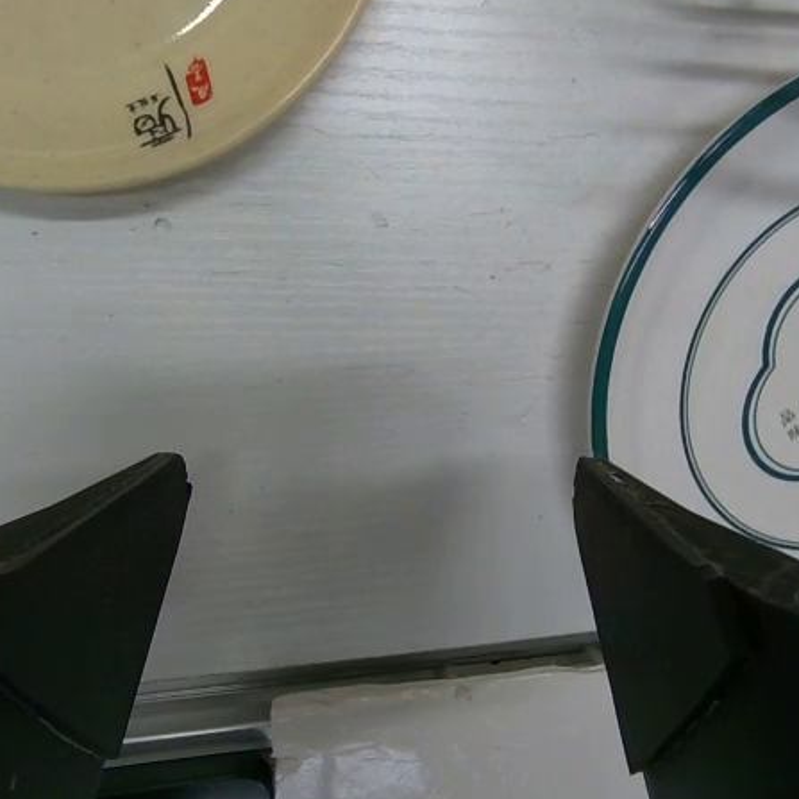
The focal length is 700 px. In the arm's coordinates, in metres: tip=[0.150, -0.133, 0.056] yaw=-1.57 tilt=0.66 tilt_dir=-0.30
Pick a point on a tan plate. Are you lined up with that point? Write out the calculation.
Tan plate: pixel (75, 65)
Spot straight below the gripper: (346, 412)
Gap right in the picture ~ -0.059 m
Gap up in the picture ~ 0.085 m
Picture right, in the arm's axes = (cos(yaw), sin(yaw)) = (cos(-1.57), sin(-1.57)) = (0.001, -1.000)
Picture up, in the arm's axes = (-sin(yaw), cos(yaw)) = (1.000, 0.001)
Move = gap right * picture right + gap up * picture up = -0.059 * (0.001, -1.000) + 0.085 * (1.000, 0.001) = (0.085, 0.059) m
New position = tip + move = (0.150, -0.133) + (0.085, 0.059) = (0.235, -0.074) m
Length of the move = sqrt(0.085**2 + 0.059**2) = 0.103 m
Lined up (within 0.02 m)? 0.103 >= 0.02, so no
